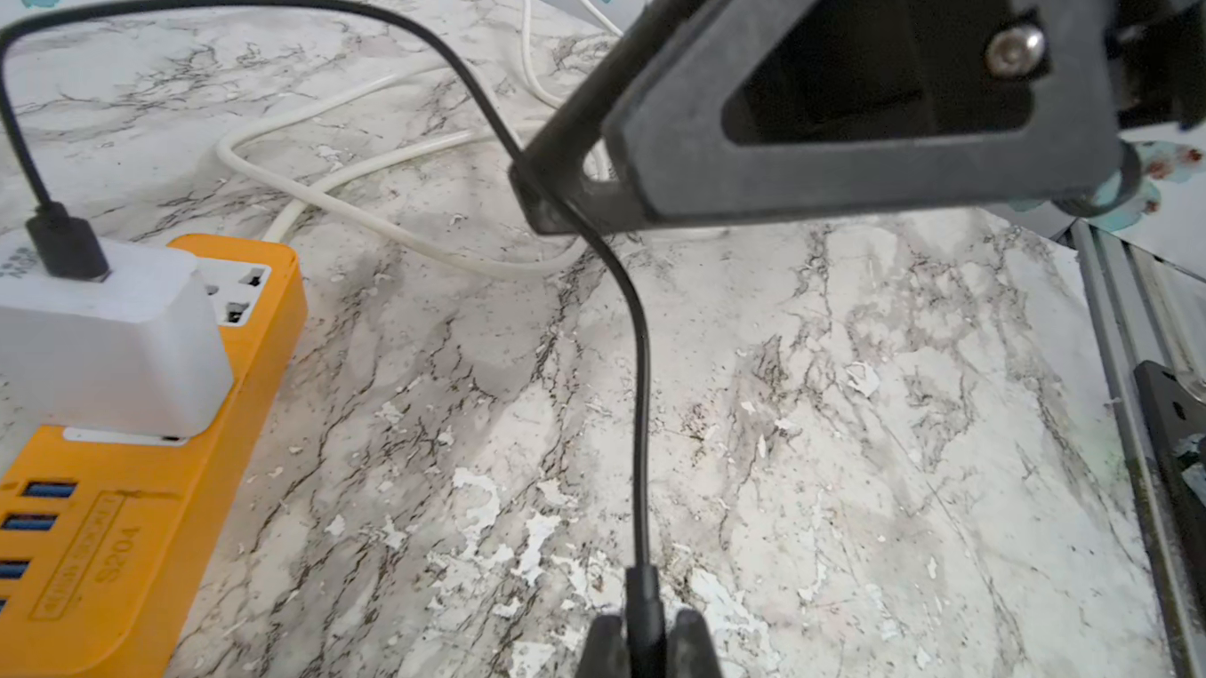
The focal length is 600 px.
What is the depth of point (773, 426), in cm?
29.8
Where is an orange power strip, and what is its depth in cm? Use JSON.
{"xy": [92, 569], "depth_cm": 16.1}
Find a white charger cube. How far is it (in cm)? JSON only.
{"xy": [92, 335], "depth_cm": 16.0}
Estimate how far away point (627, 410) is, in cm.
28.2
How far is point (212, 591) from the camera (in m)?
0.19
